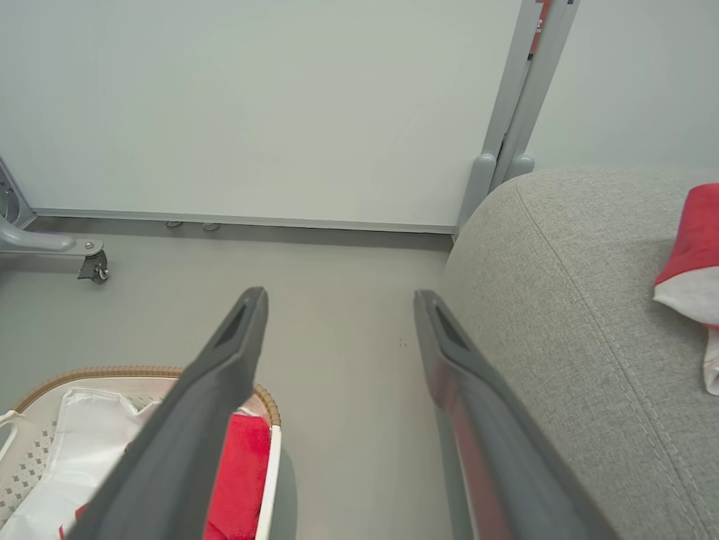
Q: From this vantage point, how far off is point column 526, row 121 in centimetres? Number only.
A: 63.9
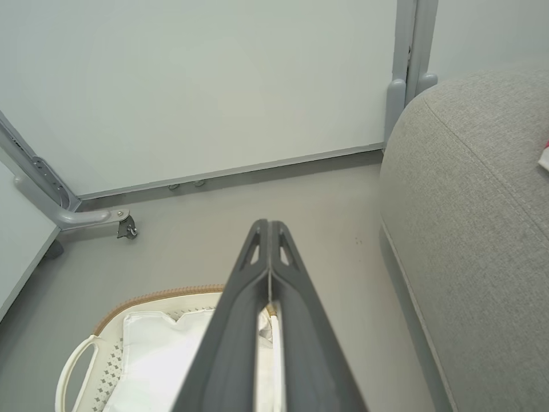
Q: From this vantage point, how far off is point column 400, row 302 in centimetres? Number only.
A: 51.5
